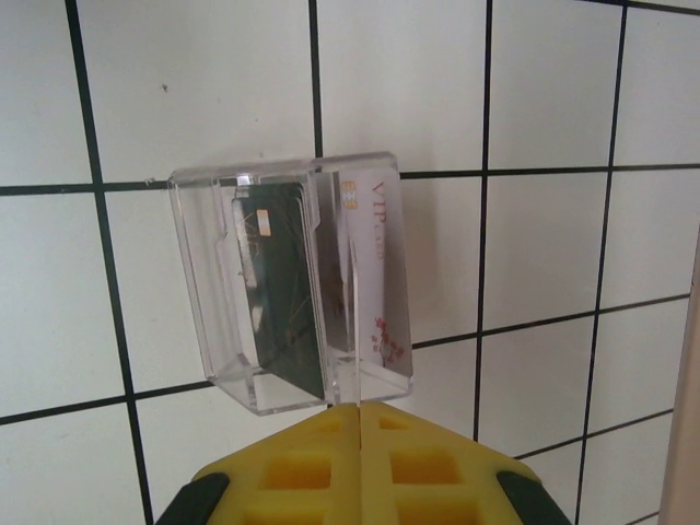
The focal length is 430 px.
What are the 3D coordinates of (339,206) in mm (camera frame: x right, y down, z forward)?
(-4, -26, 187)

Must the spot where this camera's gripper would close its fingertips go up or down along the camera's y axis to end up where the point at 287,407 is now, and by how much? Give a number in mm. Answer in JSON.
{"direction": "down", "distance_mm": 26}

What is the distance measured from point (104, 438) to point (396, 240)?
6.66 inches

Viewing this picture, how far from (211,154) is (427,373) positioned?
17.4cm

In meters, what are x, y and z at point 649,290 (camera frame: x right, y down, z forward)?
(0.225, 0.017, 0.321)

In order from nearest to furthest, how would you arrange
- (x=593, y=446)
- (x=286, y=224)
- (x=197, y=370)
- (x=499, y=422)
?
(x=286, y=224) < (x=197, y=370) < (x=499, y=422) < (x=593, y=446)

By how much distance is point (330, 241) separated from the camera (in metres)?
0.195

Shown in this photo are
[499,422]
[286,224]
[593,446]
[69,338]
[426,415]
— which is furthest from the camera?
[593,446]

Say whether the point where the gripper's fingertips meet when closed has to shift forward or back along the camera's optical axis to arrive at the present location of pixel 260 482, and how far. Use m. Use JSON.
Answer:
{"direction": "back", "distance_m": 0.031}

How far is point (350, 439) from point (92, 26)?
0.194 meters

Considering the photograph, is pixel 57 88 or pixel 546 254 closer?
pixel 57 88

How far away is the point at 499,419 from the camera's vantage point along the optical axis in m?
0.293

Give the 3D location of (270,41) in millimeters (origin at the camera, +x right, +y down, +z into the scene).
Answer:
(-37, -105, 199)

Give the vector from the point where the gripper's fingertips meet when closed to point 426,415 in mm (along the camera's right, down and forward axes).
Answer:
(46, 58, 177)

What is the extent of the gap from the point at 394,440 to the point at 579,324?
0.277 metres

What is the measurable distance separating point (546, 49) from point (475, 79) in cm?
5.3

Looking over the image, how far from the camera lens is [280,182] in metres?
0.169

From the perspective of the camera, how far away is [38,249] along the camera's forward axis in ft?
0.599

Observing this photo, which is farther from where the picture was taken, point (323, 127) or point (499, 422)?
point (499, 422)

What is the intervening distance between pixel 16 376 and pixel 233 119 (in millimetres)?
149

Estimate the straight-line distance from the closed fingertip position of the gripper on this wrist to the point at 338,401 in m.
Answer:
0.094

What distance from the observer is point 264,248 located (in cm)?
18.8

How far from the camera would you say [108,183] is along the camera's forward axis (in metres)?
0.187

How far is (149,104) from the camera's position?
18.7cm

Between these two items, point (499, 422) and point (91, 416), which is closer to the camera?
point (91, 416)

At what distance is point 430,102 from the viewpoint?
9.13 inches

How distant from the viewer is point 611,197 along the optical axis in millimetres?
291
